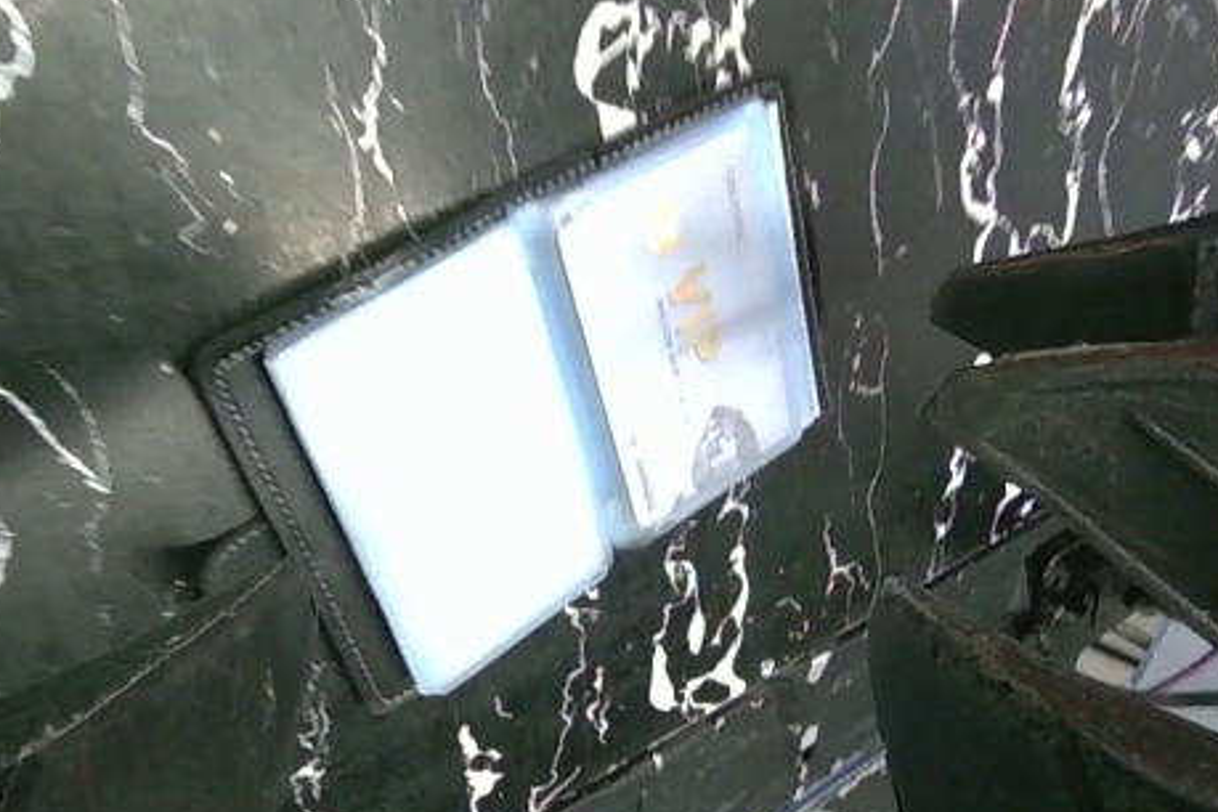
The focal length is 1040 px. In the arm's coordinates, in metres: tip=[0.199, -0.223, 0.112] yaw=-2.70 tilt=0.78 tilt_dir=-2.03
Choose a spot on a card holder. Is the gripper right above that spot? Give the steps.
Card holder: pixel (417, 412)
Spot straight below the gripper: (336, 412)
Gap right in the image ~ 0.019 m
Gap up in the image ~ -0.005 m
Image right, in the arm's axes = (cos(yaw), sin(yaw)) = (cos(-2.70), sin(-2.70)) = (-0.904, -0.427)
Image up, in the arm's axes = (-sin(yaw), cos(yaw)) = (0.427, -0.904)
Move = gap right * image right + gap up * image up = 0.019 * (-0.904, -0.427) + (-0.005) * (0.427, -0.904) = (-0.019, -0.004) m
Goal = tip + move = (0.199, -0.223) + (-0.019, -0.004) = (0.180, -0.227) m
Distance to move = sqrt((-0.019)**2 + (-0.004)**2) = 0.019 m
Lined up (within 0.02 m)? 0.019 < 0.02, so yes
